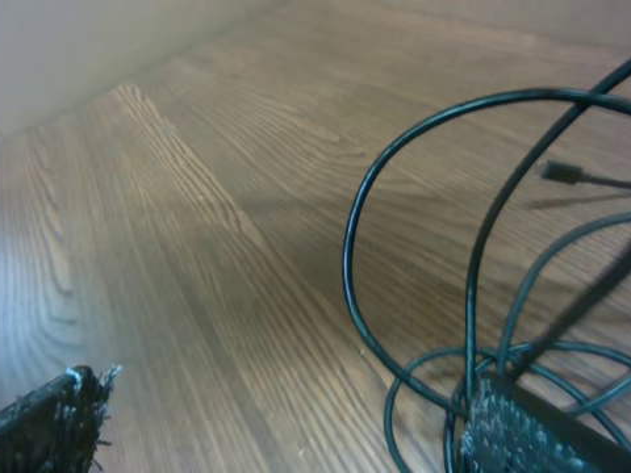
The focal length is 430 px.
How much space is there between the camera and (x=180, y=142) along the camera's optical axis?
50.7 centimetres

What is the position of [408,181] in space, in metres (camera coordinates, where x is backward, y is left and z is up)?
(-0.356, -0.076, 0.045)

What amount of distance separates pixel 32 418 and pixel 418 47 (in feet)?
1.803

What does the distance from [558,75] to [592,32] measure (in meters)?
0.084

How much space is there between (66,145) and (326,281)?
1.614 ft

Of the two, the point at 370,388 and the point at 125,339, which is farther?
the point at 125,339

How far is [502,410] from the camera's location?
0.283ft

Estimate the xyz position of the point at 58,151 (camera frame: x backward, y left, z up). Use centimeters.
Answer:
(-58.2, 36.4, 12.0)

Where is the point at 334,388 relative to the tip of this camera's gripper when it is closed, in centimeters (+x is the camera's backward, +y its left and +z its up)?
(-15.1, -1.6, -5.3)

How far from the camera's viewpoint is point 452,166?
35.5 cm

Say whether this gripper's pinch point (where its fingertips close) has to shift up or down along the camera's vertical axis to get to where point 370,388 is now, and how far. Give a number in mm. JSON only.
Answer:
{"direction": "down", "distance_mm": 51}

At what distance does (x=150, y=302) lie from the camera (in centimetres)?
33.0

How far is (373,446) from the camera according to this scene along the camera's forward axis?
21.9cm

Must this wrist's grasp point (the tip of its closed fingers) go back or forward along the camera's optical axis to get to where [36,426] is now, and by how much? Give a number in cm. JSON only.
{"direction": "back", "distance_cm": 2.7}

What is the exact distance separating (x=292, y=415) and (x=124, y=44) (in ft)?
2.311

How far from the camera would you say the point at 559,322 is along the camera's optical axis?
9.28 inches

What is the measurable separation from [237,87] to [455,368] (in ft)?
1.559

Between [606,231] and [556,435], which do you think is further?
[606,231]

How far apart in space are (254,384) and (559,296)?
187mm

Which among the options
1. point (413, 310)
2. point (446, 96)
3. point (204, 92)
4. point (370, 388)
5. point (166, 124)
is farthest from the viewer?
point (204, 92)

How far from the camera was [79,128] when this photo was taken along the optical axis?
62.7 cm

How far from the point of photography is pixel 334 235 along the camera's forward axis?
0.333m

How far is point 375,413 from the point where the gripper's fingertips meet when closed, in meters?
0.153

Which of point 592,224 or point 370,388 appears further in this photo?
point 592,224

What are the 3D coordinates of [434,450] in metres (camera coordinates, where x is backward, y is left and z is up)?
(-0.212, -0.058, -0.105)

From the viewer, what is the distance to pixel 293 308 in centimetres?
29.2

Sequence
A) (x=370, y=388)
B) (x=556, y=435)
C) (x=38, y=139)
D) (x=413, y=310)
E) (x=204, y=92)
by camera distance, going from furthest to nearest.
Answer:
(x=38, y=139) > (x=204, y=92) > (x=413, y=310) > (x=370, y=388) > (x=556, y=435)
